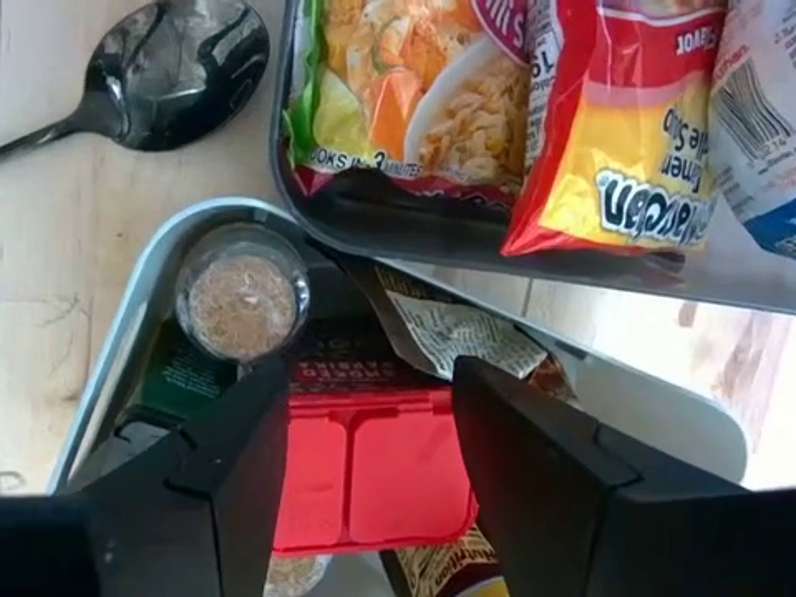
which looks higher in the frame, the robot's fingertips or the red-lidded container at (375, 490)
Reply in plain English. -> The robot's fingertips are higher in the frame.
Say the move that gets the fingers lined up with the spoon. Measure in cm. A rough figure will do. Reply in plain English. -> 6 centimetres to the left and 6 centimetres up.
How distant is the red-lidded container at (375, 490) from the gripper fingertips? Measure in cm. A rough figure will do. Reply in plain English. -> 5 centimetres in a straight line.
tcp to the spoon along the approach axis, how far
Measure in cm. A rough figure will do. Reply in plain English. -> Approx. 9 centimetres.
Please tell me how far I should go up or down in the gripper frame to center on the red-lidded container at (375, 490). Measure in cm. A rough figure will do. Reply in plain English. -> Move the gripper 4 centimetres down.
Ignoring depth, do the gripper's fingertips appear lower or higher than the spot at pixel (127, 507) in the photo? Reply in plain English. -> In the photo, the gripper's fingertips appear higher than the spot at pixel (127, 507).
